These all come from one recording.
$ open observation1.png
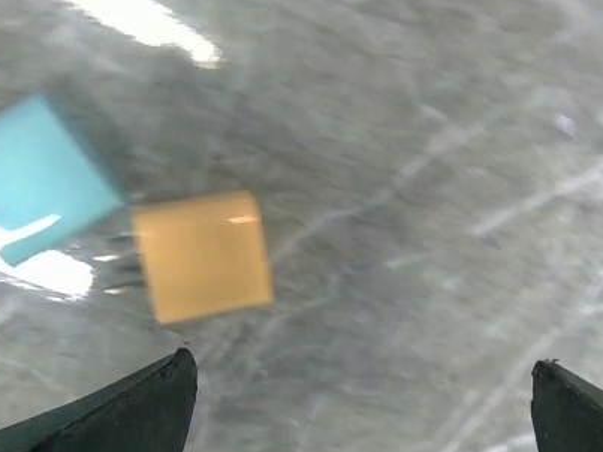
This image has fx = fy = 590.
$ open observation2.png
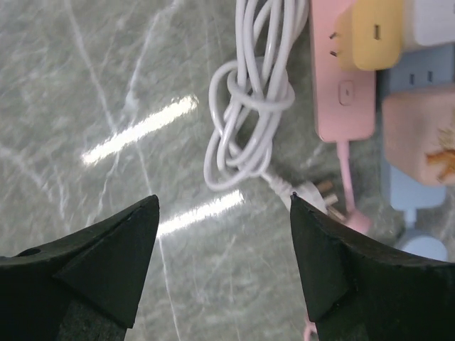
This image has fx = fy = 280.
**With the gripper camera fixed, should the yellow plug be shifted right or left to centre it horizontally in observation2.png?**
left

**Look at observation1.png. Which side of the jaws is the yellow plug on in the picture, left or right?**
left

